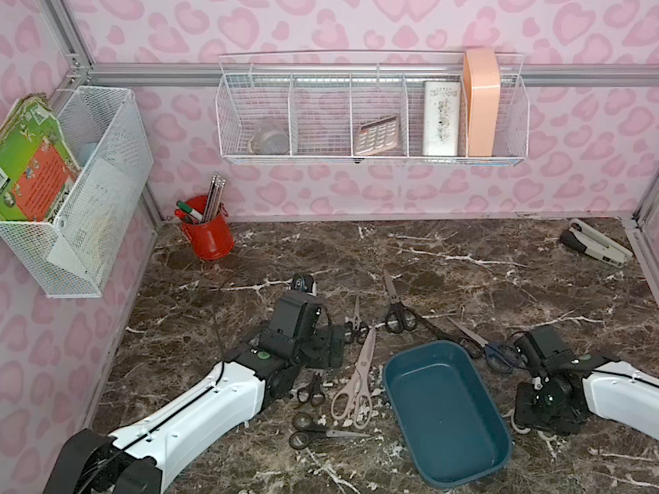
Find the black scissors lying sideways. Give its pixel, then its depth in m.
(300, 438), 0.891 m
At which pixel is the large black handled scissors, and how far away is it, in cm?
(400, 318), 104.7 cm
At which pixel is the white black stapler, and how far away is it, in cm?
(595, 243), 115.0 cm
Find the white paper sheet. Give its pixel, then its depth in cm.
(107, 200), 88.7 cm
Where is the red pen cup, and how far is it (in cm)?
(212, 238), 113.4 cm
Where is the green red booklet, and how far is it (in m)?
(27, 172), 0.735 m
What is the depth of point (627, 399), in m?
0.582
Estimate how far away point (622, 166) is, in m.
1.169
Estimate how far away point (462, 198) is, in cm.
123.7
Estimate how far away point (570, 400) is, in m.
0.669
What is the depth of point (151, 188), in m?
1.203
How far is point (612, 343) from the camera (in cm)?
101.6
